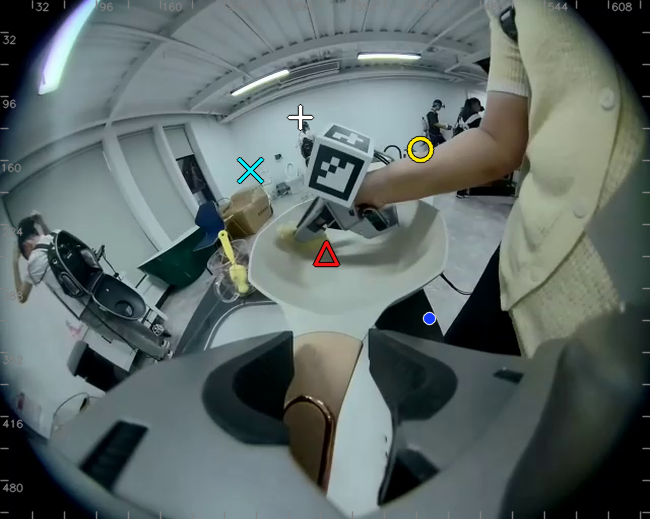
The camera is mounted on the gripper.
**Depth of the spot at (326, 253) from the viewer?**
0.30 meters

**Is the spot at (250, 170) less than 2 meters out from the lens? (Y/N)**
N

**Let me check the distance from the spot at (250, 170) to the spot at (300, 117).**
2.08 meters

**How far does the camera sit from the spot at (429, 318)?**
0.19 meters

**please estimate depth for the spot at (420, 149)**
3.35 meters

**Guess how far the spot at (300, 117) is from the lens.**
3.09 meters

